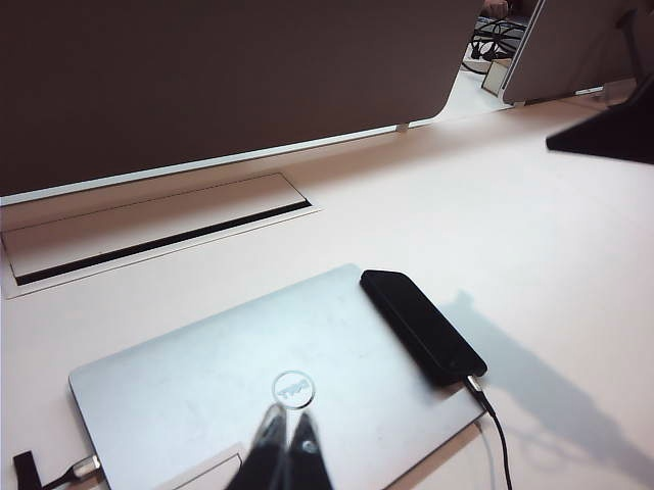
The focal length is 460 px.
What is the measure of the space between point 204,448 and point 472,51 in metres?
1.313

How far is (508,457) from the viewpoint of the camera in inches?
17.28

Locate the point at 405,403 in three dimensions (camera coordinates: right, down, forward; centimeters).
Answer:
(6.6, 15.0, 44.2)

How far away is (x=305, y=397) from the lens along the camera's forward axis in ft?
1.398

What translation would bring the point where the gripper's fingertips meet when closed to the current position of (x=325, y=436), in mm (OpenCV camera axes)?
(0, 127, 307)

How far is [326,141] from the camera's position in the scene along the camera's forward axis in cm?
84.4

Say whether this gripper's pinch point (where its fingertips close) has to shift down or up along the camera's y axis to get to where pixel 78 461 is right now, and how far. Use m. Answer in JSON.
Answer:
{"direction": "down", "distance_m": 0.134}

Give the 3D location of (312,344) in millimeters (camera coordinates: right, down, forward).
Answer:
(-24, 100, 472)

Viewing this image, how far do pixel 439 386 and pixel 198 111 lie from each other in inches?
17.92

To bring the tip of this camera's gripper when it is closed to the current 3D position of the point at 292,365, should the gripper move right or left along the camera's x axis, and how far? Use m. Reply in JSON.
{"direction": "left", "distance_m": 0.032}

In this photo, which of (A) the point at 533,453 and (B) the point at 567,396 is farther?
(B) the point at 567,396

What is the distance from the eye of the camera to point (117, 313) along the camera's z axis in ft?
1.579

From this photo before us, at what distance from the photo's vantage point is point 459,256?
65.7cm

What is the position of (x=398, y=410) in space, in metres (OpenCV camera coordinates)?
(0.058, 0.154, 0.435)

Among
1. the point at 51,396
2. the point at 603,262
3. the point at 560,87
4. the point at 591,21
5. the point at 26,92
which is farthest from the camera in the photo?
the point at 560,87

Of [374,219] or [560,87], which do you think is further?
[560,87]

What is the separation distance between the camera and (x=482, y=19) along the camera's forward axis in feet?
5.179

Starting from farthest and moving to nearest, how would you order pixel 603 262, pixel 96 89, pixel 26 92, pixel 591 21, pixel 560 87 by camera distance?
pixel 560 87 > pixel 591 21 > pixel 603 262 > pixel 96 89 > pixel 26 92

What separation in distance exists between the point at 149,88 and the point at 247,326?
1.024ft

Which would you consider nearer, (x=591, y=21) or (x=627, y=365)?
(x=627, y=365)

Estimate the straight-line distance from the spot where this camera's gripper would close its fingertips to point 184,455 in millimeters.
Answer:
322

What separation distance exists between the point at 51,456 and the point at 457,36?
0.813 meters

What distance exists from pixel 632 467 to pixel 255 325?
397mm

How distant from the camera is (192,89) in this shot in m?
0.589

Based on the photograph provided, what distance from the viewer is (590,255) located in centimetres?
71.7

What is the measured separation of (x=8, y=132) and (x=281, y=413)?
1.372ft

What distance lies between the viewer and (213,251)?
57.5 centimetres
